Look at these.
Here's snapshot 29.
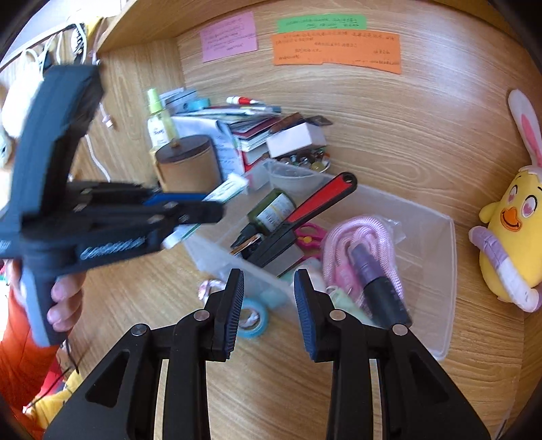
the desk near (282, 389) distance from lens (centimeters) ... 14
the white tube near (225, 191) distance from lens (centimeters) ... 18
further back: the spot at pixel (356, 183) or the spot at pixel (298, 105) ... spot at pixel (298, 105)
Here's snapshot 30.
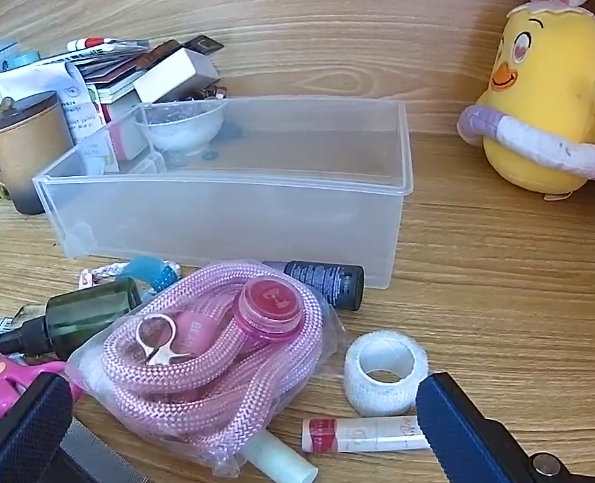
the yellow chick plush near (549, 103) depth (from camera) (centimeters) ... 26
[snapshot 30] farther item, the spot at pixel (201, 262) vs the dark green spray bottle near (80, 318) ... spot at pixel (201, 262)
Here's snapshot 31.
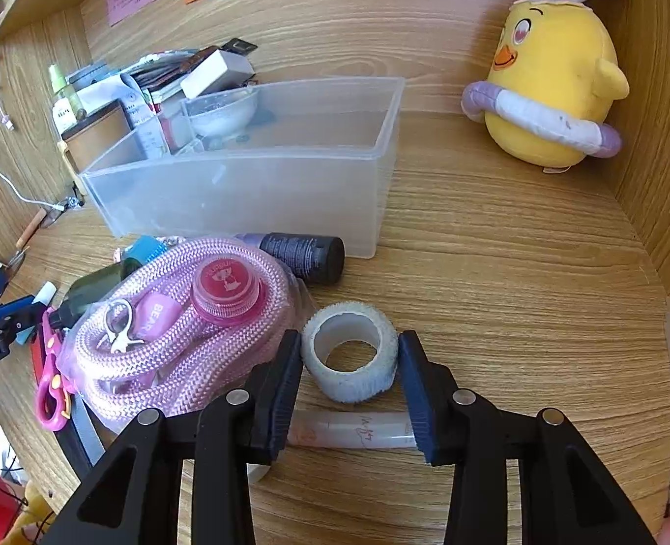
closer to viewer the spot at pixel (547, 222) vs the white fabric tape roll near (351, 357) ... white fabric tape roll near (351, 357)
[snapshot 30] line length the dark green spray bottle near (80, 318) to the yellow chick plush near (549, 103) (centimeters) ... 35
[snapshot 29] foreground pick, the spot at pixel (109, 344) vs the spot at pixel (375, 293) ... spot at pixel (375, 293)
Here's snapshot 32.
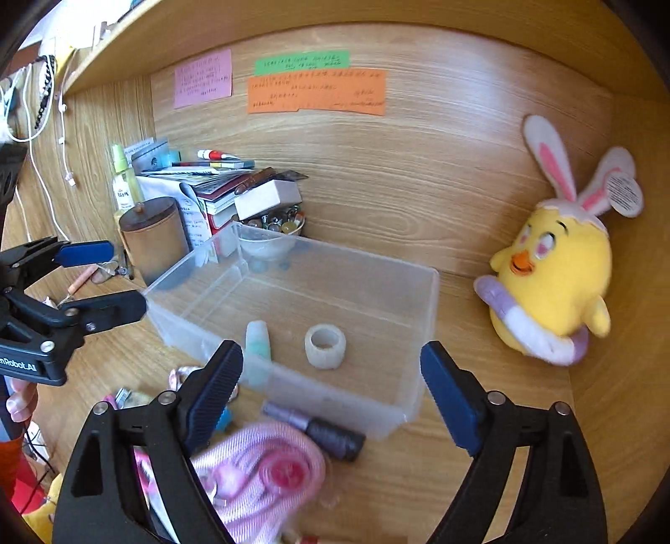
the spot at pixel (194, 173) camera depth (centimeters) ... 30
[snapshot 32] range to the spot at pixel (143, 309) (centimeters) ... 12
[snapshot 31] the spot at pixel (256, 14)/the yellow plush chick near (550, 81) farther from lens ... spot at pixel (256, 14)
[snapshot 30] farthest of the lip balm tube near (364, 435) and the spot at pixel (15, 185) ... spot at pixel (15, 185)
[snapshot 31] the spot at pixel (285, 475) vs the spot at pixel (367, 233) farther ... spot at pixel (367, 233)
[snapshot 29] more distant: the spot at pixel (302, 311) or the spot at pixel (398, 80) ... spot at pixel (398, 80)
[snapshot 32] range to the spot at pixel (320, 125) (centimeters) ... 31
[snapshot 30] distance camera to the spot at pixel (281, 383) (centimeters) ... 17
